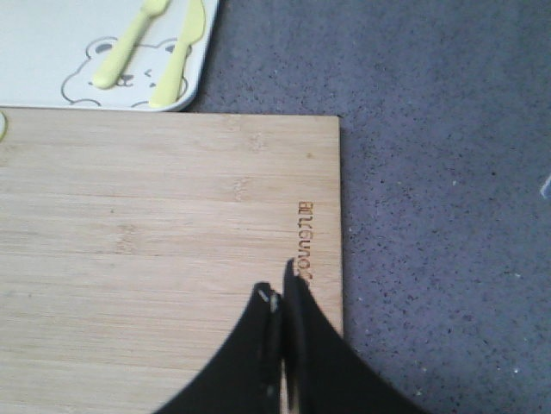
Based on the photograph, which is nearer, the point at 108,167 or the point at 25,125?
the point at 108,167

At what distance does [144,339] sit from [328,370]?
198 millimetres

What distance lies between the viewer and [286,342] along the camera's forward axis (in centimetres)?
9.7

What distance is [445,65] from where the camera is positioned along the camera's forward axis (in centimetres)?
39.6

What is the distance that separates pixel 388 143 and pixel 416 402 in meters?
0.191

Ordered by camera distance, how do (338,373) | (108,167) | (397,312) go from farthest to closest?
(108,167), (397,312), (338,373)

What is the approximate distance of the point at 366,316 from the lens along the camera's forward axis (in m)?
0.264

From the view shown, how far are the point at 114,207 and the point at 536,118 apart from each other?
0.341 metres

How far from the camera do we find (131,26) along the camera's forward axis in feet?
1.404

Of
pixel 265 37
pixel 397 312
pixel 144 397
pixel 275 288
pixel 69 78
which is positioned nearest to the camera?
pixel 275 288

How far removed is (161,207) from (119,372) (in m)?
0.108

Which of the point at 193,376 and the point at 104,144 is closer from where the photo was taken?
the point at 193,376

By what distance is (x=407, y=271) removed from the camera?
0.280 m

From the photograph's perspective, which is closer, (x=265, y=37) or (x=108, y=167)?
(x=108, y=167)

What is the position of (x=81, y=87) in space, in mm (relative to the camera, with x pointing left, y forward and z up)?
(176, 393, 100)

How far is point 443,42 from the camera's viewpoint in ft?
1.362

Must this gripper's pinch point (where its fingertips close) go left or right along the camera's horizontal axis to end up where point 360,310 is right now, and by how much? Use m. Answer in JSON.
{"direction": "right", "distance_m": 0.052}

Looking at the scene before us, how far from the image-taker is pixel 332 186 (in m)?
0.300

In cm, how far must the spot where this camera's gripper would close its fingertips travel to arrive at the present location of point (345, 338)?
15.5

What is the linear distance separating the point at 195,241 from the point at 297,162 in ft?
0.310

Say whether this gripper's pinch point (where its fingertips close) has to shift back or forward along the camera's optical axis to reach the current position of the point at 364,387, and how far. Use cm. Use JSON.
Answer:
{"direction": "back", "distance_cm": 4.9}

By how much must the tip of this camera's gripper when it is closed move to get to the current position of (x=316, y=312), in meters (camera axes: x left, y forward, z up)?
(-0.007, -0.023, 0.007)

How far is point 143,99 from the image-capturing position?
0.381 metres

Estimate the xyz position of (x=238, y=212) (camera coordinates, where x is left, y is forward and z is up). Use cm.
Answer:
(2.3, 29.2, -1.1)

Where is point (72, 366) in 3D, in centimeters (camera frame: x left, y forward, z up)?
(11.1, 23.8, -9.4)

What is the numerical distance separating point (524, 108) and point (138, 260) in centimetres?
33.3

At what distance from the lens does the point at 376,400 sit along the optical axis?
0.208ft
